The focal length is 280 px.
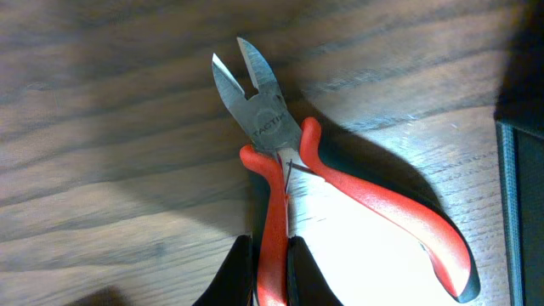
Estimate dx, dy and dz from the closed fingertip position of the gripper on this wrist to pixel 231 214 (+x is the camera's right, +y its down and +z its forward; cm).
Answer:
(-1.5, -1.1, 0.5)

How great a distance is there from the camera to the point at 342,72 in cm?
8.0

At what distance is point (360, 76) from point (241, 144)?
0.042 m

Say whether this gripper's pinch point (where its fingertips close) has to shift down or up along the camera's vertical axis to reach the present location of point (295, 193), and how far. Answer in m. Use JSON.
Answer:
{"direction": "up", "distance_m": 0.020}

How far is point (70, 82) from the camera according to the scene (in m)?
0.083

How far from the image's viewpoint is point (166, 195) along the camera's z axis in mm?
98

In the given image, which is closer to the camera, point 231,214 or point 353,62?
point 353,62

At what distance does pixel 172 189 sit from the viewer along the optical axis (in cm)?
9.7

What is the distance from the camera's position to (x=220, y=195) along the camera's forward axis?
0.097 metres

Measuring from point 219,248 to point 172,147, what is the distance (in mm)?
44

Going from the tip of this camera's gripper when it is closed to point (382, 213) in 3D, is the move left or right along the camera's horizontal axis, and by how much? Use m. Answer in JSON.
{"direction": "right", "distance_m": 0.035}

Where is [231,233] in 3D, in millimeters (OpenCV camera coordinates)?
(-16, 30, 104)

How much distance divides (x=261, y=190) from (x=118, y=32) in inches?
2.51

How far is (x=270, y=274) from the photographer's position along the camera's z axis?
0.079m

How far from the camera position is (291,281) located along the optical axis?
7.2 centimetres

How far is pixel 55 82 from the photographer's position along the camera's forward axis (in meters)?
0.083

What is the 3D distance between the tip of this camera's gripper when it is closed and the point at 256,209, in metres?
0.015

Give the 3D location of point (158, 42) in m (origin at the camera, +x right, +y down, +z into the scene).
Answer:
(-0.033, -0.032, 0.078)

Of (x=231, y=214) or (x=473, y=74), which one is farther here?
(x=231, y=214)

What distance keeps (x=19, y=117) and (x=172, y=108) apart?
0.051 m

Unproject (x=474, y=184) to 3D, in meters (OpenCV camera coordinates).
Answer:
(0.068, 0.011, 0.093)

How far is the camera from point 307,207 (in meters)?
0.096

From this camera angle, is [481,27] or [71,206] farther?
[71,206]

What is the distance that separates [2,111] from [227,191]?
0.248ft

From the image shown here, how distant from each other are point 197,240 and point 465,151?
0.324 feet
